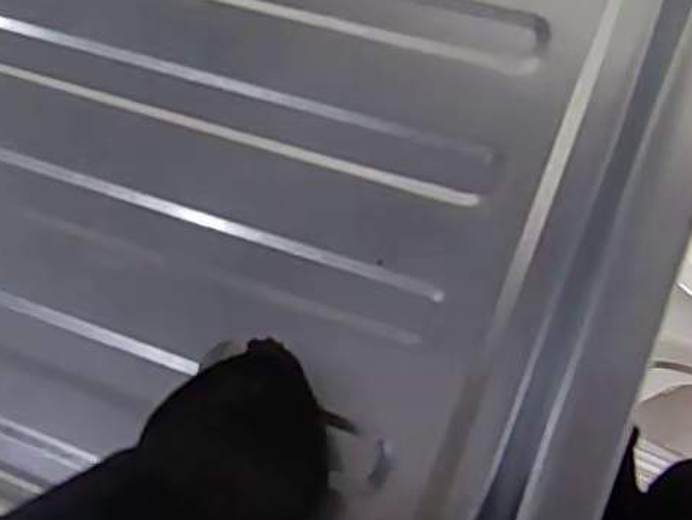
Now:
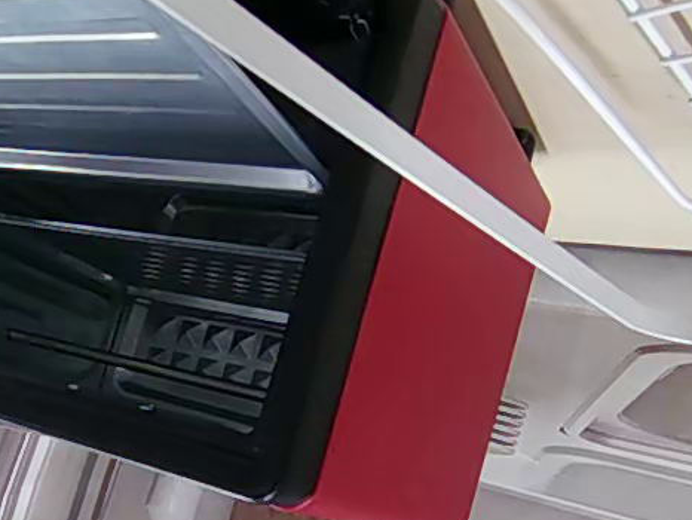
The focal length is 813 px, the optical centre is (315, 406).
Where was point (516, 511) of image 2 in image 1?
hidden
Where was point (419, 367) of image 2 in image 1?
hidden
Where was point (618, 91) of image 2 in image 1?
out of view
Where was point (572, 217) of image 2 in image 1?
hidden
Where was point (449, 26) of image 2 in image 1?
out of view
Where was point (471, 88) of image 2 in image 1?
hidden
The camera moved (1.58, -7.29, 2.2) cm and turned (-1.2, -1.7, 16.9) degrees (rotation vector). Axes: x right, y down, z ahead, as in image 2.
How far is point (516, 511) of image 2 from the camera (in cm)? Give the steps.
Same point in image 1: hidden, so can't triangulate
Depth by eye ≈ 51.6 cm
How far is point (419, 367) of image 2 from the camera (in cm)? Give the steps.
Same point in image 1: hidden, so can't triangulate
Depth by eye ≈ 29.2 cm
